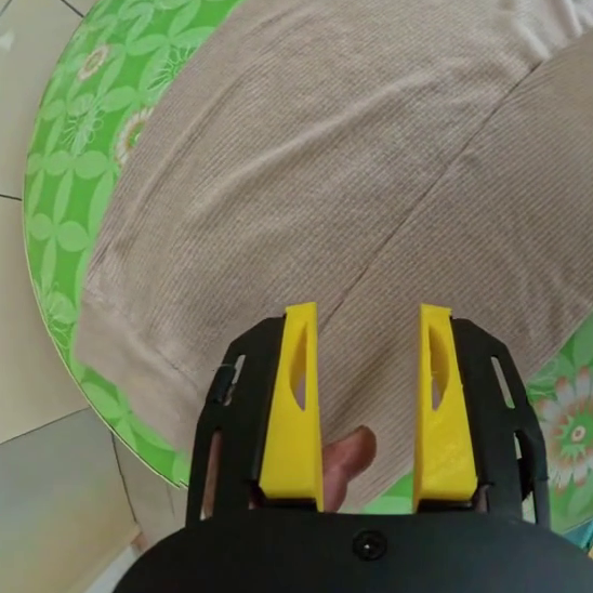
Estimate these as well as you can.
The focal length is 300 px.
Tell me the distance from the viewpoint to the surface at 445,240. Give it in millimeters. about 179 millimeters
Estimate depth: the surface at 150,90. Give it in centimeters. about 24.5 centimeters
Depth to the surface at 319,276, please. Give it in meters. about 0.199 meters
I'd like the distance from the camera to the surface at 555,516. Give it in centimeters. about 16.5 centimeters
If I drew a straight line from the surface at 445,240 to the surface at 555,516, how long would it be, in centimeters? about 28.3 centimeters
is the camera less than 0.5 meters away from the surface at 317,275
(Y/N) Y
